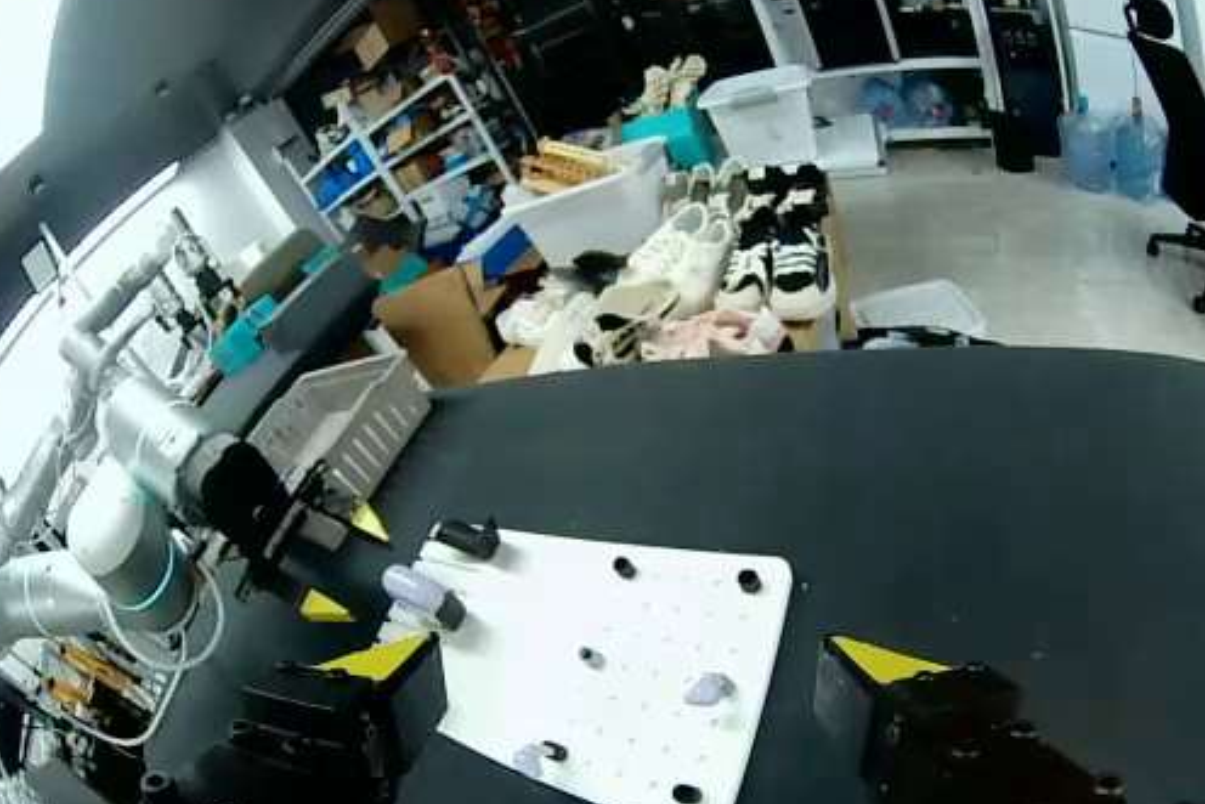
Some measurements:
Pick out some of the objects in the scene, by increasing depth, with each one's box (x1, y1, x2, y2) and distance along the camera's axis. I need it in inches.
- white plastic basket: [248, 355, 430, 498]; 19.5 in
- black and white sneaker: [768, 214, 836, 323]; 30.6 in
- white sneaker: [559, 279, 675, 372]; 32.6 in
- black and white sneaker: [714, 206, 777, 313]; 33.4 in
- white sneaker: [668, 216, 734, 321]; 36.2 in
- white sneaker: [620, 204, 709, 284]; 37.7 in
- white plastic bin: [697, 66, 816, 165]; 42.8 in
- white plastic bin: [503, 136, 668, 267]; 44.8 in
- cardboard box: [374, 270, 496, 386]; 63.4 in
- cardboard box: [386, 112, 437, 155]; 117.1 in
- cardboard box: [396, 151, 442, 192]; 130.6 in

